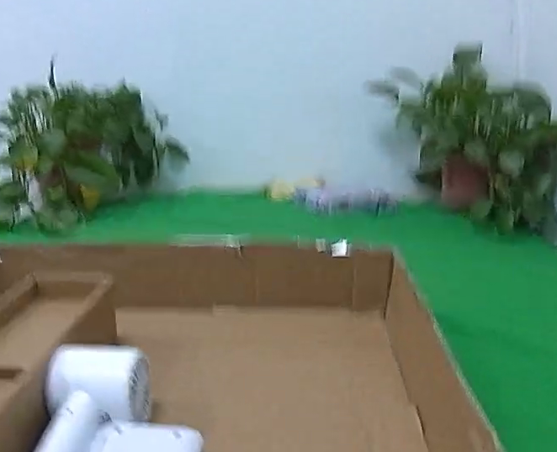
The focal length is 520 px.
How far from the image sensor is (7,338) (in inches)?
12.11

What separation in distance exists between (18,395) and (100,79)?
3.768 ft

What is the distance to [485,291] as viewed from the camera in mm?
615

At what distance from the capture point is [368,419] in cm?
32.5

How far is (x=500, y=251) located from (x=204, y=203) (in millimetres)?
597

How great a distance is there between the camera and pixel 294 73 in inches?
47.60

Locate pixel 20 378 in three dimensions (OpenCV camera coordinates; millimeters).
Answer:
(-140, 78, 246)

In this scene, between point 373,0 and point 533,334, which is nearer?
point 533,334

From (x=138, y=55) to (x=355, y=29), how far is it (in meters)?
0.520

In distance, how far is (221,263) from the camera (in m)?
0.480

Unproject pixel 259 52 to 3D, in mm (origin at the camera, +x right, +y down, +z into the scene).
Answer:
(-33, -426, 1204)

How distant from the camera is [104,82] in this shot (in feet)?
4.063

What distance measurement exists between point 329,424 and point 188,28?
3.627 ft

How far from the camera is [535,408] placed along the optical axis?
0.357 m

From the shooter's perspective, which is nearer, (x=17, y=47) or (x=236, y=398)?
(x=236, y=398)

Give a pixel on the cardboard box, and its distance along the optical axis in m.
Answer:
[448, 377], 0.275 m

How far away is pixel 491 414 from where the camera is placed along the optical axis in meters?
0.349

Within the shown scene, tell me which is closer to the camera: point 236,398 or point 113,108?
point 236,398
